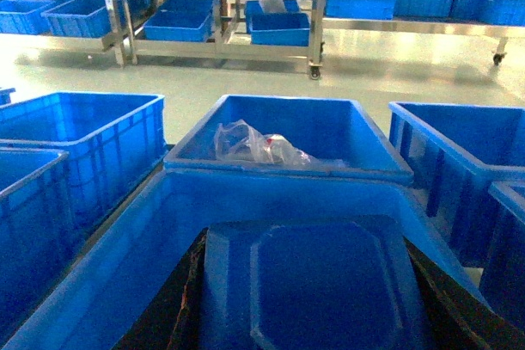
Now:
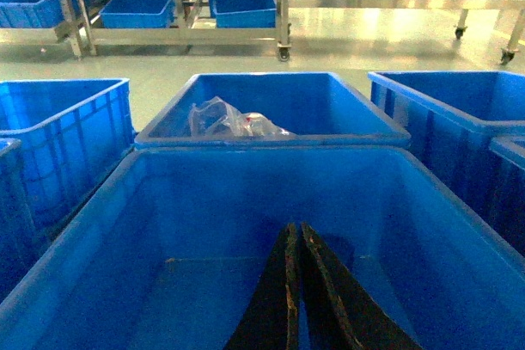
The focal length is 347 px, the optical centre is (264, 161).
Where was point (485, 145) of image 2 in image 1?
[486, 188]
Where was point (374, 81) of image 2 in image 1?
[394, 111]
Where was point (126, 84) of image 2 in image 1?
[162, 100]
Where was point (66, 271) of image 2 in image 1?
[100, 272]
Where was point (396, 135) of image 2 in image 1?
[400, 172]
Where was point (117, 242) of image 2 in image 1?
[142, 250]
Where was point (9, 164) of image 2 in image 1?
[57, 172]
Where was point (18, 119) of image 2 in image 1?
[65, 126]
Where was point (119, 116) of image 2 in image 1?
[152, 130]
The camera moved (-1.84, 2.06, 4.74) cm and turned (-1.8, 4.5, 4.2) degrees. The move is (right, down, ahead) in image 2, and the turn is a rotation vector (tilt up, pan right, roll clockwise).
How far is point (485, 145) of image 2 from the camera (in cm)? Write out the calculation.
Same point in image 1: (486, 188)
Lens distortion: small
Corrected for the turn = (486, 188) rotated by (1.8, -4.5, -4.2) degrees = (450, 161)
Parallax in x = 450 − 485 = -35 px
Pixels from centre = 450 − 264 = 186 px
Depth = (focal length × move right − pixels from centre × move ahead) ÷ parallax = (347 × (-1.84) − 186 × 4.74) ÷ (-35) = (-638.48 − 881.64) ÷ (-35) = -1520.12 ÷ (-35) = 43.4 cm
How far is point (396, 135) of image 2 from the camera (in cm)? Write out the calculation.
Same point in image 1: (400, 172)
Lens distortion: small
Corrected for the turn = (400, 172) rotated by (1.8, -4.5, -4.2) degrees = (369, 152)
Parallax in x = 369 − 396 = -27 px
Pixels from centre = 369 − 264 = 105 px
Depth = (focal length × move right − pixels from centre × move ahead) ÷ parallax = (347 × (-1.84) − 105 × 4.74) ÷ (-27) = (-638.48 − 497.7) ÷ (-27) = -1136.18 ÷ (-27) = 42.1 cm
